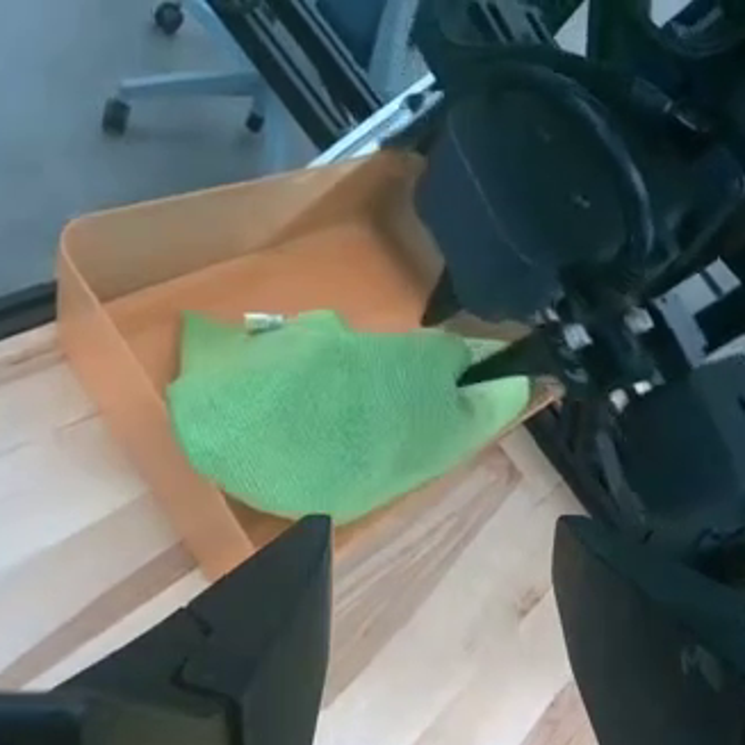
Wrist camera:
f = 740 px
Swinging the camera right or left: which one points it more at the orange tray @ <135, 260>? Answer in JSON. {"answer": "left"}
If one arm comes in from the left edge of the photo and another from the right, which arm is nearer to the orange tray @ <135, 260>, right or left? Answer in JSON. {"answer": "left"}
